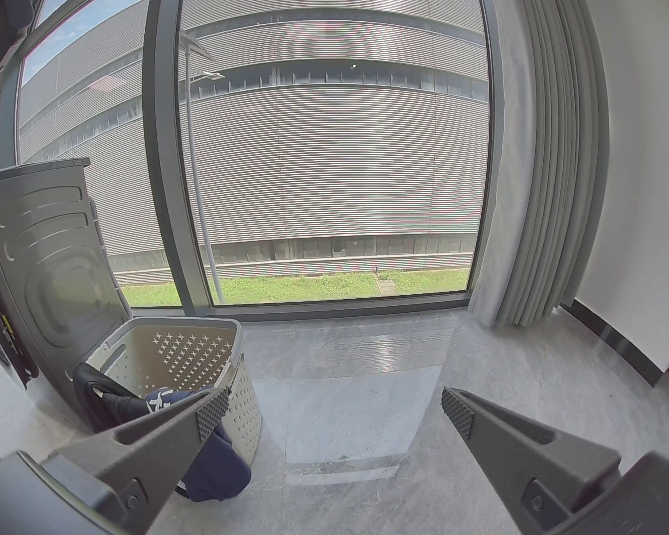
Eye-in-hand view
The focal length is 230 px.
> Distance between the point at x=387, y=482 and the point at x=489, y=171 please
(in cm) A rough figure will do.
130 cm
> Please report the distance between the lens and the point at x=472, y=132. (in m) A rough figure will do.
0.90 m
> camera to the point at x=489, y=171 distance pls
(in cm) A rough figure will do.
96 cm
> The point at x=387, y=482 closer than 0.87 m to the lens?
yes
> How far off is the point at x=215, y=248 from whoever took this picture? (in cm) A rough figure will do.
103 cm
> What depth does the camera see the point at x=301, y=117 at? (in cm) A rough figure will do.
84 cm
